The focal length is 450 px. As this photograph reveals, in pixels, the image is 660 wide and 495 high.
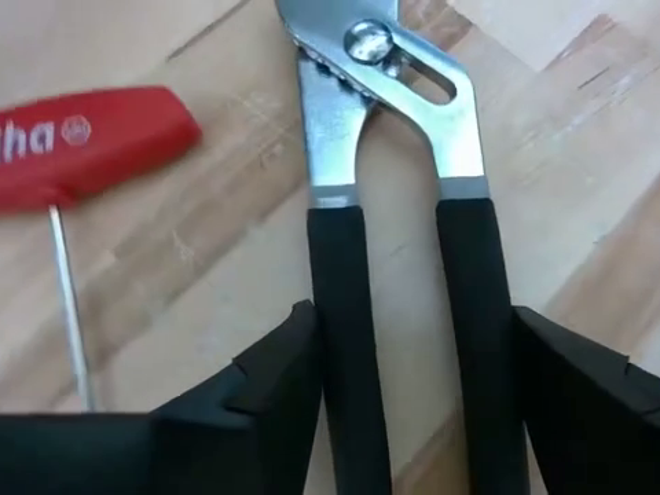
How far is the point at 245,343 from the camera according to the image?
0.300ft

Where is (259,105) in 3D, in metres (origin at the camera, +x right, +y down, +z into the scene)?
(-0.015, -0.032, 0.101)

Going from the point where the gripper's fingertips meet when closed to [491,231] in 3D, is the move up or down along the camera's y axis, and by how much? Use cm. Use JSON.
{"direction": "up", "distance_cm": 2.3}

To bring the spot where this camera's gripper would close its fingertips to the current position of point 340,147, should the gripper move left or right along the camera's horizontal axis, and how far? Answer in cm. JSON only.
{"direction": "left", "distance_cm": 1.8}

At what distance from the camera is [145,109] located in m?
0.10

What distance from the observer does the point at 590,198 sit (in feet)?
0.30

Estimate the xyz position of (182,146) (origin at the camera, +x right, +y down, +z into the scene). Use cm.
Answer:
(-3.1, -2.2, 9.8)

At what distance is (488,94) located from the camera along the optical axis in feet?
0.32

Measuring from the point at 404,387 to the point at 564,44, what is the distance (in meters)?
0.09

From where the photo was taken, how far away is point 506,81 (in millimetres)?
97

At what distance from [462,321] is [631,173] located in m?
0.05

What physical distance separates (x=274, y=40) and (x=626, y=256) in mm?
92

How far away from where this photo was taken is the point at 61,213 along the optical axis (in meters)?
0.10

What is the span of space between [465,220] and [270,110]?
49mm

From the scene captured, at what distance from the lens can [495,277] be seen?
0.09m

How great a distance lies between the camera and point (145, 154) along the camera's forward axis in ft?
0.32

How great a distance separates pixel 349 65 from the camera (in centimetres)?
9.4

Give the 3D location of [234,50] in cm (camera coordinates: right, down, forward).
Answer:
(-2.1, -4.5, 10.3)

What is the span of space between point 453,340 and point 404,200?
3.1 cm

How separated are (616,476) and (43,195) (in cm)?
11.6

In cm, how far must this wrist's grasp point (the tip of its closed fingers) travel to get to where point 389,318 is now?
2.1

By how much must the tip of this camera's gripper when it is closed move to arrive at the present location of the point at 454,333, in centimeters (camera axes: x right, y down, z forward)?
(0.5, -0.3, -1.9)
